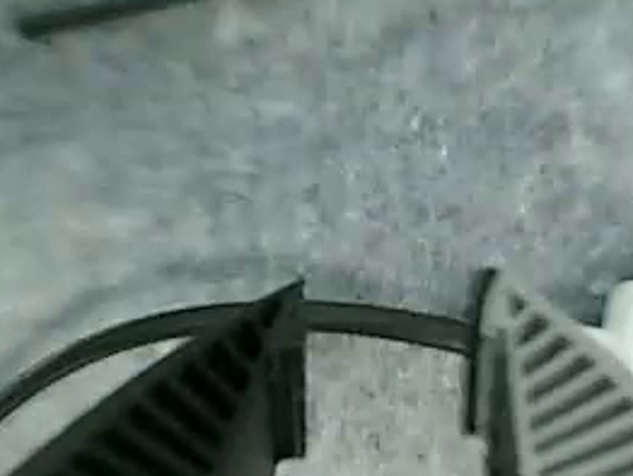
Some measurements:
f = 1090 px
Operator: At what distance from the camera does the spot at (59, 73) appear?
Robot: 0.187 m.
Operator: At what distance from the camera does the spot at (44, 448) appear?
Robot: 0.100 m.
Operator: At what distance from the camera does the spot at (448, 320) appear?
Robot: 0.182 m.
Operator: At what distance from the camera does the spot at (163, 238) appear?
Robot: 0.192 m.
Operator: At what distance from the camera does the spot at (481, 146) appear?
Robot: 0.180 m.
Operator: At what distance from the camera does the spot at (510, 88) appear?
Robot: 0.177 m.
